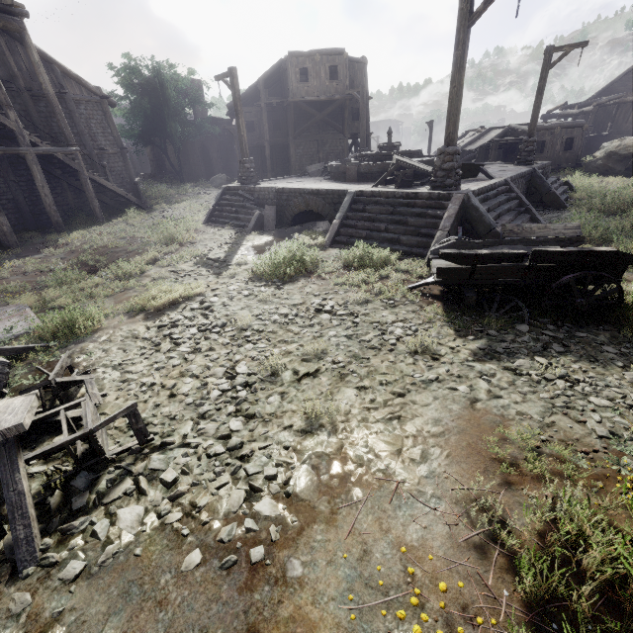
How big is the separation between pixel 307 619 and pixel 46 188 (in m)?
20.5

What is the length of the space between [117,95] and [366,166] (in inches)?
1109

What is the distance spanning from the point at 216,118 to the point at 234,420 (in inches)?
1575

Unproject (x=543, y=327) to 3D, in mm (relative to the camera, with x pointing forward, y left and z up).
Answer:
(5375, -3855, -193)

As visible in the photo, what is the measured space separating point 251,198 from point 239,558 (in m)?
14.5

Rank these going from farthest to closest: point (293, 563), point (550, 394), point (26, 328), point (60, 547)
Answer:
point (26, 328) > point (550, 394) > point (60, 547) > point (293, 563)

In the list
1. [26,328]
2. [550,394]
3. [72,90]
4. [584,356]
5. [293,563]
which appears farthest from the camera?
[72,90]

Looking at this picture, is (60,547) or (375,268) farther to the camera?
(375,268)

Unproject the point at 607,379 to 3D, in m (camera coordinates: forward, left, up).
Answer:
(4.23, -3.89, -0.84)

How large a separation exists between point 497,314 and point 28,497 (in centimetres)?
690

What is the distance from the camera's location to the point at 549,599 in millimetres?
2277

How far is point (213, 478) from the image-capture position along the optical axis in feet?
10.7

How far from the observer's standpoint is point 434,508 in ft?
9.43

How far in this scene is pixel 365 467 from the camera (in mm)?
3307

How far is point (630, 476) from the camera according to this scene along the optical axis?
9.77 ft

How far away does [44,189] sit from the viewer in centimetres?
1541

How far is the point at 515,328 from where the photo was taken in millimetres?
5473

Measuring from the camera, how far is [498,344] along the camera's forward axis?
16.7 ft

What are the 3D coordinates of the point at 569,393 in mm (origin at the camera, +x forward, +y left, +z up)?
(3982, -3180, -964)

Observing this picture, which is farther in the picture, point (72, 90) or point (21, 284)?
point (72, 90)

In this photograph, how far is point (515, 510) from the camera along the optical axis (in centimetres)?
262

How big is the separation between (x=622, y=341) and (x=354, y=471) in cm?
485

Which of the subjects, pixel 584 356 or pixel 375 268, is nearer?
pixel 584 356
